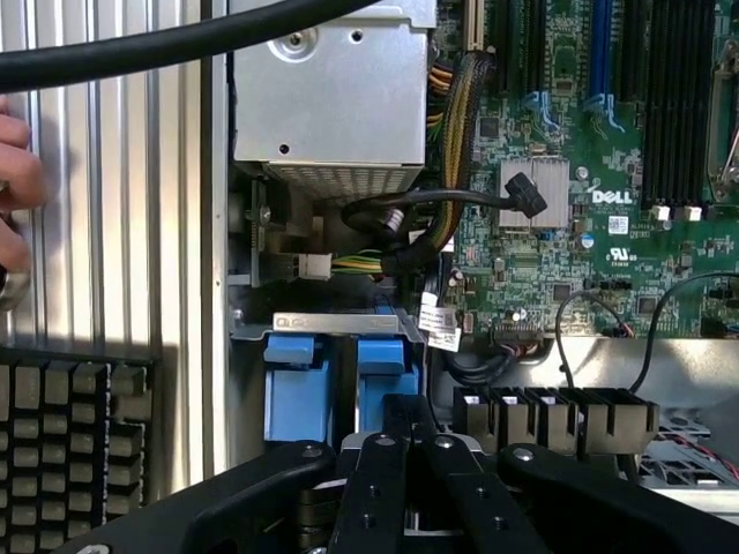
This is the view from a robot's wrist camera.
the spot at pixel (x=106, y=448) further than 54 cm from cam
Write 1 for yes and 0 for no. Answer: 0
the green motherboard at (x=577, y=172) further than 70 cm from cam
Write 1 for yes and 0 for no. Answer: 0
the spot at pixel (x=714, y=32) further than 20 cm from cam
Write 1 for yes and 0 for no. Answer: 1
the spot at pixel (x=275, y=492) further than 4.7 cm from cam
Write 1 for yes and 0 for no. Answer: 1
the spot at pixel (x=273, y=142) further than 8 cm from cam
Write 1 for yes and 0 for no. Answer: 1
